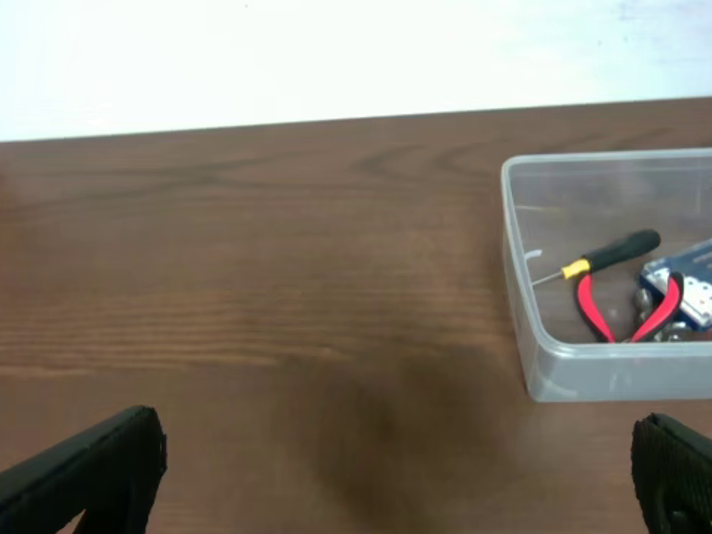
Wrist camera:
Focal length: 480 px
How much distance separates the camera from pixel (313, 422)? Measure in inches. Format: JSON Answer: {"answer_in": 15}
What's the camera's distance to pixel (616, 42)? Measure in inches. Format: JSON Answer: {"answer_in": 20}
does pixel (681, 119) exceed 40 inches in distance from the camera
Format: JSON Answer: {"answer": false}
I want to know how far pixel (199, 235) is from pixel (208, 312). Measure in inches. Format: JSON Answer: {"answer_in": 4}
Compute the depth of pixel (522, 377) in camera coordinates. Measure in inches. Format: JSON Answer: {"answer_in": 15}
